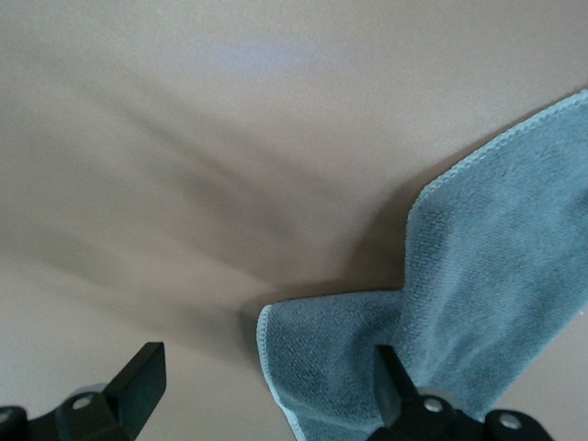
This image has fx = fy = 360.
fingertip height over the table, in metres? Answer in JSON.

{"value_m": 0.040}

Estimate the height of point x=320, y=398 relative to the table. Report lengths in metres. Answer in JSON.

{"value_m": 0.030}

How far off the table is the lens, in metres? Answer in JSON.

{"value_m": 0.170}

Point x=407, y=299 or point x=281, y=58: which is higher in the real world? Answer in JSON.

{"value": "point x=407, y=299"}

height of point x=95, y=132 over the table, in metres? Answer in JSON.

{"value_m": 0.000}

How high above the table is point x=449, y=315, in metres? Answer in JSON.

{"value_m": 0.016}

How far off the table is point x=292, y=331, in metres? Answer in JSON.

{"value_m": 0.016}

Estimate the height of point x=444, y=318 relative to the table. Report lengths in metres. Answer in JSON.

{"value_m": 0.016}

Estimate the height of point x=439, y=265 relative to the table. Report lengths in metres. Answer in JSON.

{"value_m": 0.019}

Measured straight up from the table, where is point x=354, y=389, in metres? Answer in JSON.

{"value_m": 0.028}

